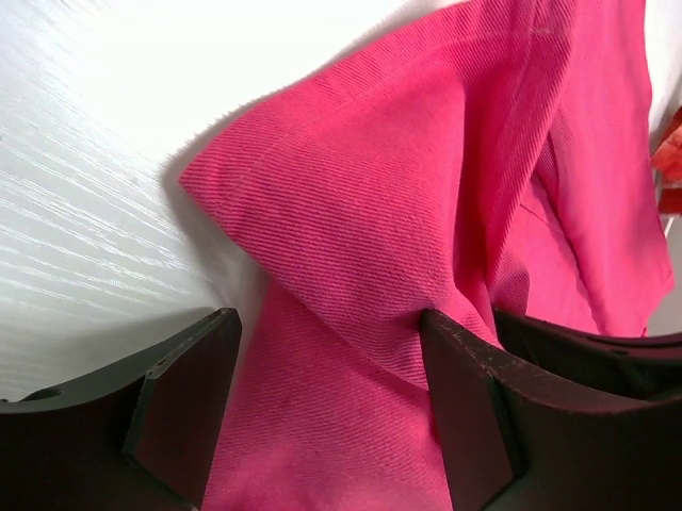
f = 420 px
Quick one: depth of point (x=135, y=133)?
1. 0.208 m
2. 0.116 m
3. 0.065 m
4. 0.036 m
2.
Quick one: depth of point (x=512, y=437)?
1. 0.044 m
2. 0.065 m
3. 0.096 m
2.
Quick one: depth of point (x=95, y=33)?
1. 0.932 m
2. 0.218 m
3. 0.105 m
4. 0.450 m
3.
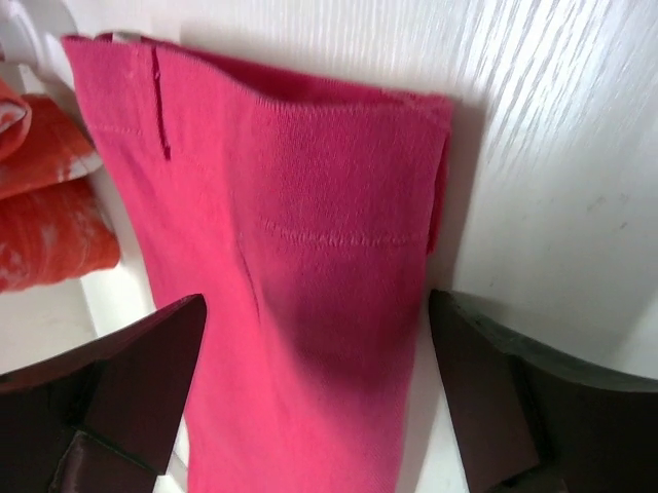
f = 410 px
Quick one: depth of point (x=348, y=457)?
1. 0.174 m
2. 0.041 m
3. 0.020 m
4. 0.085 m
1.
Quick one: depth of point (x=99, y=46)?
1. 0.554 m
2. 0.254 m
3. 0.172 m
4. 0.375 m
3.
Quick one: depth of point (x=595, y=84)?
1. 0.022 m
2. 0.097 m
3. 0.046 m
2.
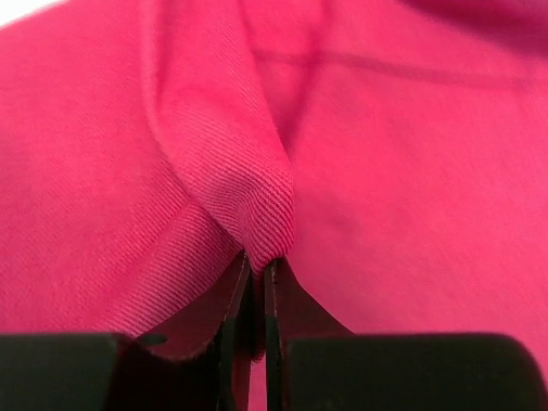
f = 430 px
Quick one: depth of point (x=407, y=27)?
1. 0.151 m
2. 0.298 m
1.
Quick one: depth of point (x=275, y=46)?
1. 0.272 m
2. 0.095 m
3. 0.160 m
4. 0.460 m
3.
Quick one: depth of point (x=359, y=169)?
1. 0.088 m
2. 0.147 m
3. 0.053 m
2.
